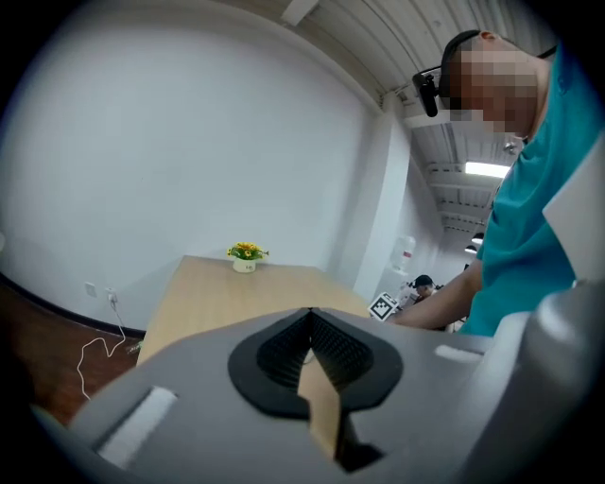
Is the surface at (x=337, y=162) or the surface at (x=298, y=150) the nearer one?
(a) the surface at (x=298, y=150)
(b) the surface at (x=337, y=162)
a

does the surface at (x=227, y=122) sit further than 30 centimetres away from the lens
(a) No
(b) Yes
b

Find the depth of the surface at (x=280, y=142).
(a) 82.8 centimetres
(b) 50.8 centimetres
a

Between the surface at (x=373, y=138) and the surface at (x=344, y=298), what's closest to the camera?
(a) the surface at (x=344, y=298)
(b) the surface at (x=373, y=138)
a

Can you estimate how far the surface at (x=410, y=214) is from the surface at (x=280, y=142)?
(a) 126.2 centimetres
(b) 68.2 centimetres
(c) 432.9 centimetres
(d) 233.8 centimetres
d

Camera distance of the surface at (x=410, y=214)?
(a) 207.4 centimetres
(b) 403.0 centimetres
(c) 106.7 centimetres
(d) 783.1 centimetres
a

